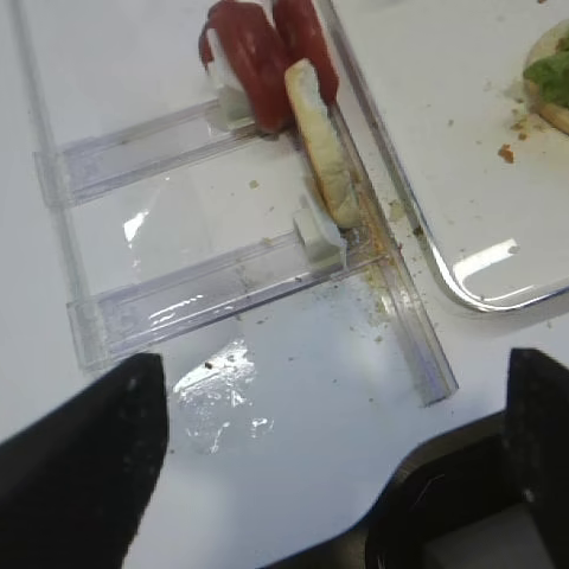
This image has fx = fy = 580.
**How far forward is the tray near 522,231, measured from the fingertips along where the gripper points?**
I'd say 21 cm.

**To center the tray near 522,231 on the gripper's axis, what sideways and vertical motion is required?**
Move 11 cm to the right and 4 cm down.

